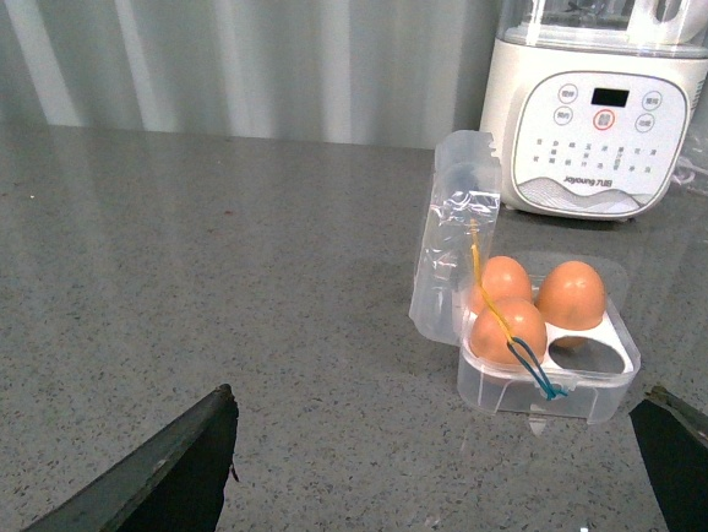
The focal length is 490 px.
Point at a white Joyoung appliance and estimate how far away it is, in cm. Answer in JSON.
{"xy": [594, 85], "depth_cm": 44.5}
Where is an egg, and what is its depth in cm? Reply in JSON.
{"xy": [527, 324], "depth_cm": 27.1}
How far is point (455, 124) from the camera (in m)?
0.752
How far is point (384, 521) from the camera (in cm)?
22.7
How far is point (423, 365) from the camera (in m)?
0.321
